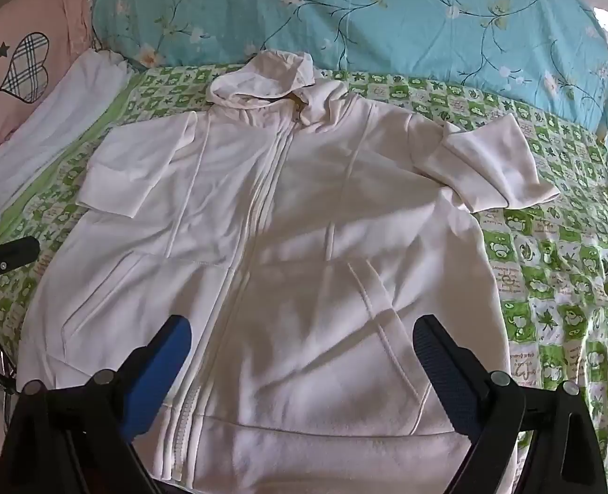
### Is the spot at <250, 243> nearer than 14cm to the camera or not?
No.

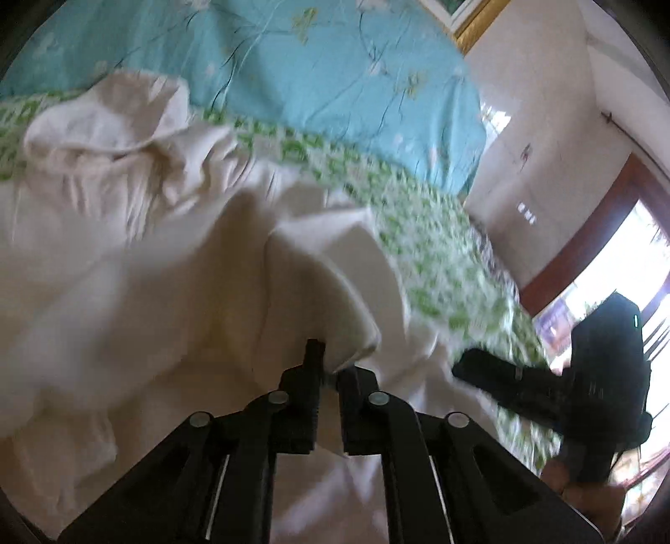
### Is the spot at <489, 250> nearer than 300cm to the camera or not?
Yes.

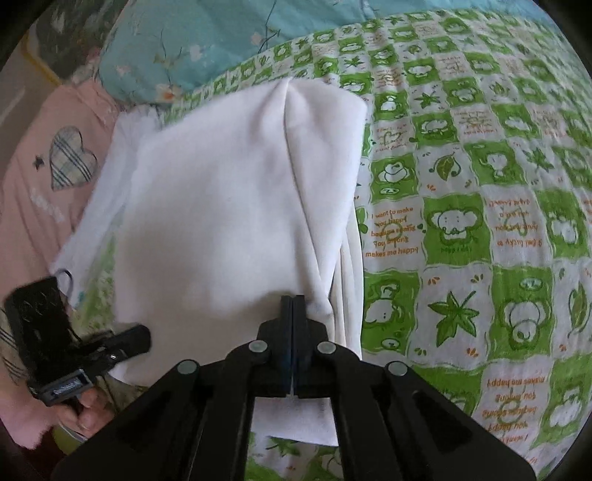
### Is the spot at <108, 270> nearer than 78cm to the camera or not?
Yes.

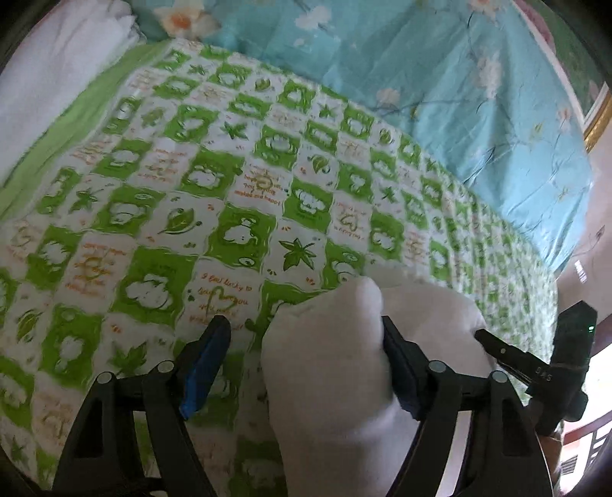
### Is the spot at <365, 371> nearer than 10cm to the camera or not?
Yes.

